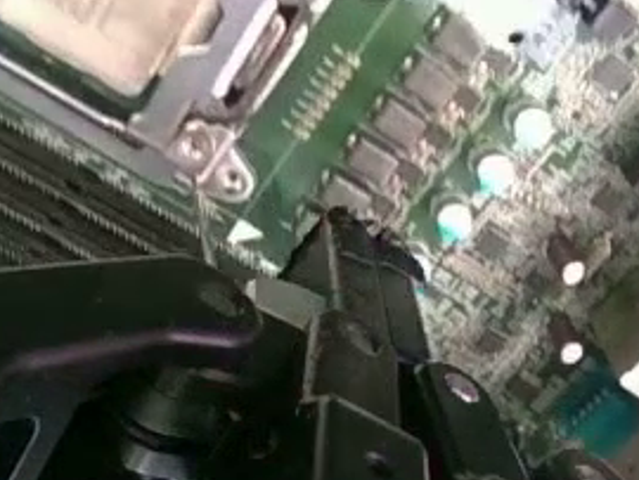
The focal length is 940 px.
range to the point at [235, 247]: 223mm
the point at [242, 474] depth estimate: 107mm
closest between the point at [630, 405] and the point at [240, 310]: the point at [240, 310]
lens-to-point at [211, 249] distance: 223mm
